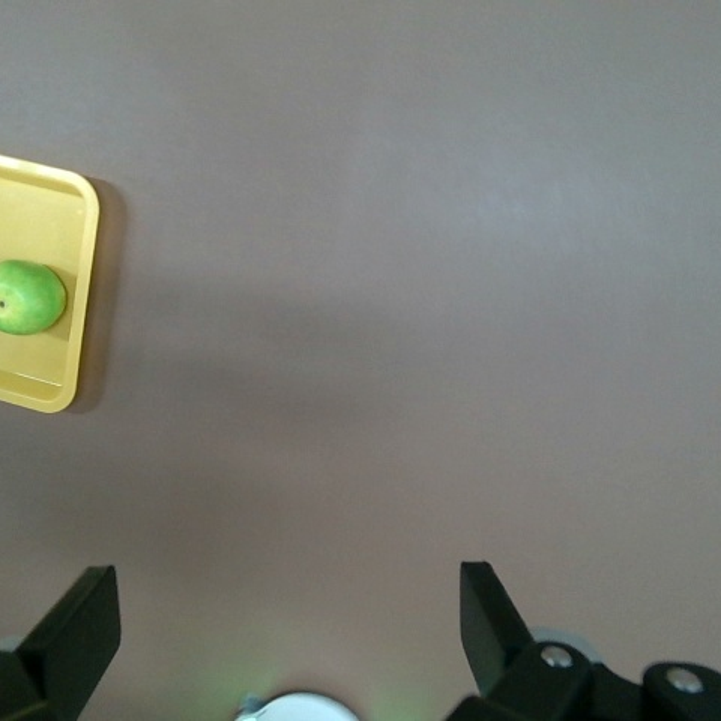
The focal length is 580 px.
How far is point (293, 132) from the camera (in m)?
0.57
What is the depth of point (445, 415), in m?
0.60
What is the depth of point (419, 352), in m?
0.59
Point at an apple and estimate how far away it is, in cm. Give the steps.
Pixel: (21, 296)
Edge pixels: (21, 260), (21, 334)
Size in pixels = 334 - 260 = 74 px
Real size ≈ 7.5 cm
Depth = focal length × real size / size in pixels = 580 × 7.5 / 74 = 58.8 cm
